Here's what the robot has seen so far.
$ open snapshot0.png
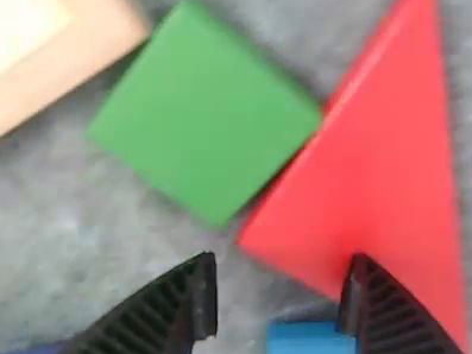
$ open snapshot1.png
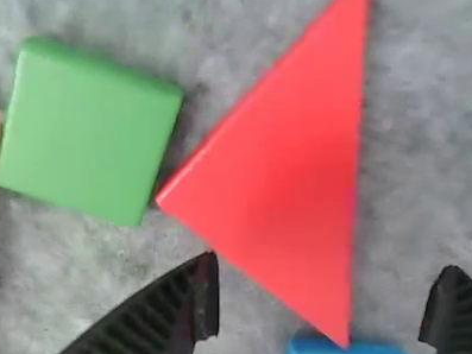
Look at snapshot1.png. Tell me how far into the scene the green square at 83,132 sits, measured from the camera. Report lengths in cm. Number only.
12.2
